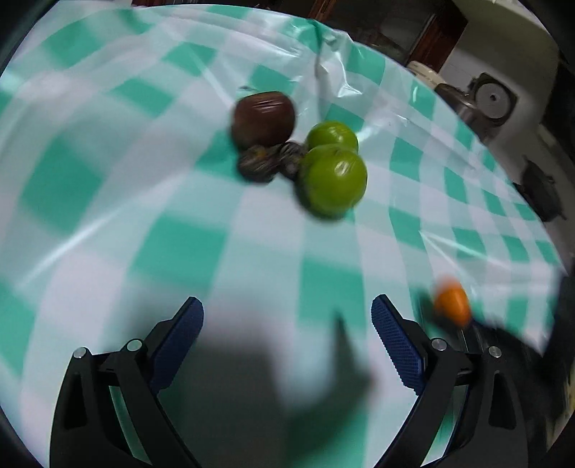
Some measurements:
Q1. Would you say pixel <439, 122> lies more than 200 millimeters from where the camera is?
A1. Yes.

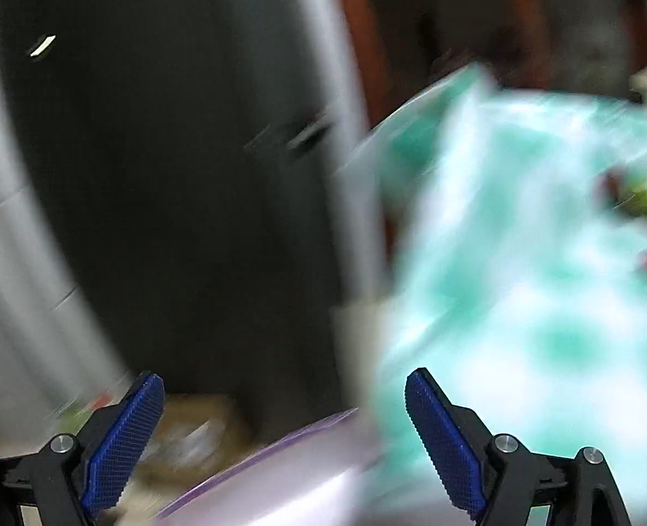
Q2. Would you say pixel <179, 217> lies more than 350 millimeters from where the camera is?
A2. Yes.

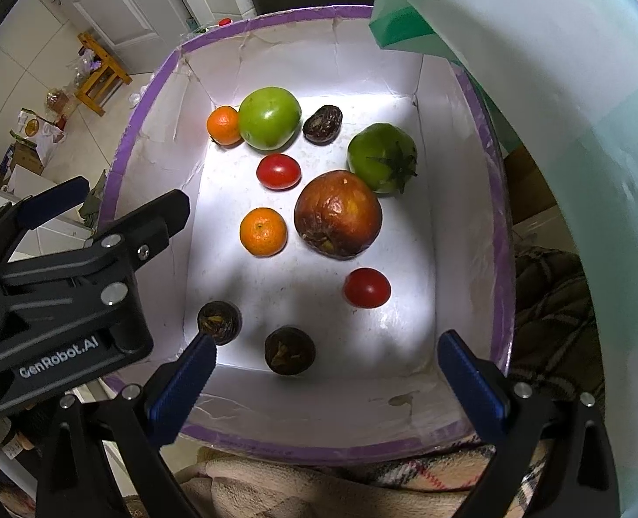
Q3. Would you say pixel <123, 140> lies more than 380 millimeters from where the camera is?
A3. No.

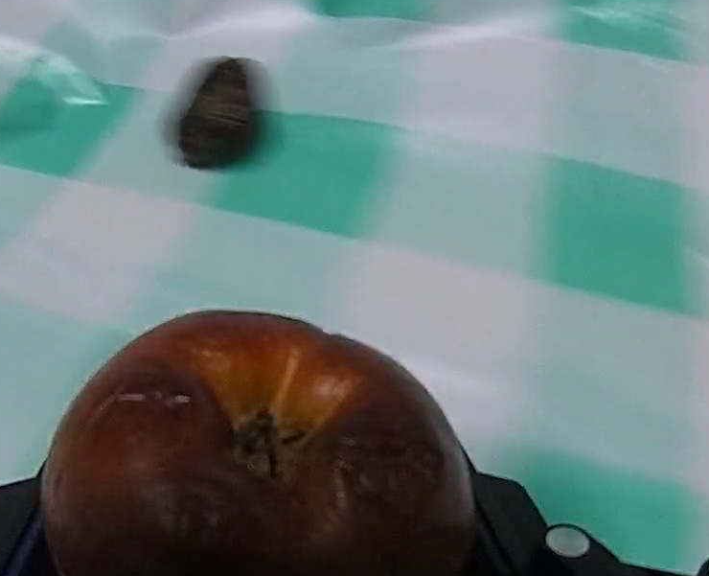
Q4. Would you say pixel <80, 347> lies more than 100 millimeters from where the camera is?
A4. Yes.

